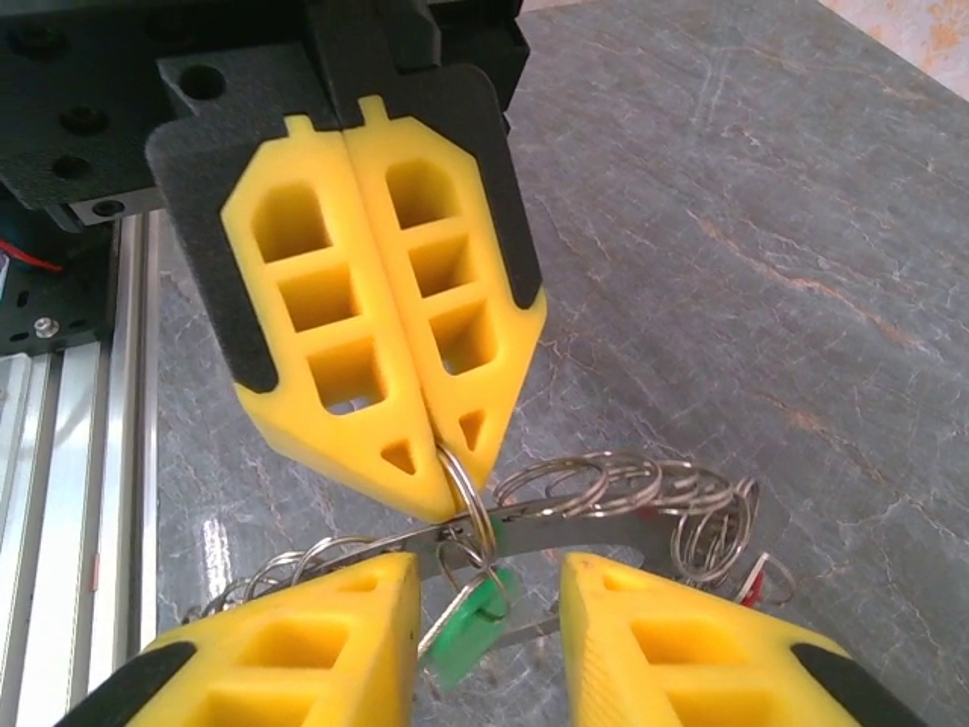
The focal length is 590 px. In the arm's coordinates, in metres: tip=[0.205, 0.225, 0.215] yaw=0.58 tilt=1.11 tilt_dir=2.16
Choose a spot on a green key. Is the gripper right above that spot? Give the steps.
Green key: at (470, 618)
Where the gripper would land: (493, 613)
Offset right in the image ≈ -0.004 m
Offset up in the image ≈ 0.001 m
Image right, in the arm's axes = (cos(yaw), sin(yaw)) = (cos(0.58), sin(0.58)) = (0.836, 0.548)
Image up, in the arm's axes = (-sin(yaw), cos(yaw)) = (-0.548, 0.836)
Move = offset right · image right + offset up · image up = -0.004 · (0.836, 0.548) + 0.001 · (-0.548, 0.836) = (-0.004, -0.001) m
New position = tip + move = (0.205, 0.225) + (-0.004, -0.001) = (0.201, 0.224) m
Distance to move = √((-0.004)² + (-0.001)²) = 0.004 m
Lined up (within 0.02 m)? 0.004 < 0.02, so yes
